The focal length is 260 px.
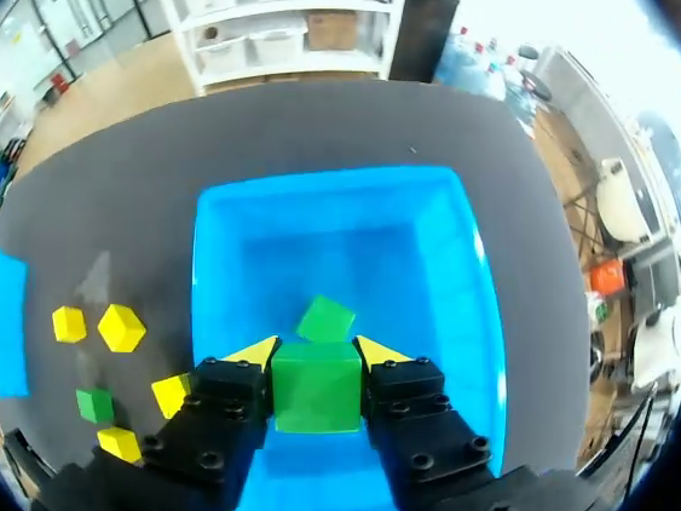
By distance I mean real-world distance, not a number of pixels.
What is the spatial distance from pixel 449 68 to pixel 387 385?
1620 millimetres

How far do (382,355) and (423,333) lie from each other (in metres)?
0.100

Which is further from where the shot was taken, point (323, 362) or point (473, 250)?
point (473, 250)

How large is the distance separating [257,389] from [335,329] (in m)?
0.083

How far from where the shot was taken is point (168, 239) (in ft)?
0.660

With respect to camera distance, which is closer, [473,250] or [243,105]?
[473,250]

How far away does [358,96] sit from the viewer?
268 mm

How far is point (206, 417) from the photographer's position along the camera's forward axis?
0.061m

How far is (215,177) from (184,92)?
1702 millimetres

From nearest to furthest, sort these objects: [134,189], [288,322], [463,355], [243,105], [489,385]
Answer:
1. [489,385]
2. [463,355]
3. [288,322]
4. [134,189]
5. [243,105]

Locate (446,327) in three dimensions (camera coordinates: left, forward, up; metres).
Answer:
(-0.082, 0.179, -0.055)

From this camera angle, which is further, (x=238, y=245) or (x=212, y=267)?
(x=238, y=245)

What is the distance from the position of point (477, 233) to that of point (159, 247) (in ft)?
0.856

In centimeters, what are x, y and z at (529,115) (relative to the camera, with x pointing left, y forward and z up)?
(-98.5, 89.6, 70.1)

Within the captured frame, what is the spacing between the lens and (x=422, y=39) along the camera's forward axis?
3.251 feet

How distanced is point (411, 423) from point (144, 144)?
0.373m

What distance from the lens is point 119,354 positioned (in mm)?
163

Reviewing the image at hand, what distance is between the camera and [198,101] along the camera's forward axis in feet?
0.842

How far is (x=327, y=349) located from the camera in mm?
112

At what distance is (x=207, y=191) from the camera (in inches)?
5.38

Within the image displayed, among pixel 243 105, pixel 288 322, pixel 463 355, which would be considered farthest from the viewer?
pixel 243 105

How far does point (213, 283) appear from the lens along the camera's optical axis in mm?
140

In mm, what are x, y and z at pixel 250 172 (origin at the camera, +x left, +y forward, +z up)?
(85, 226, 80)
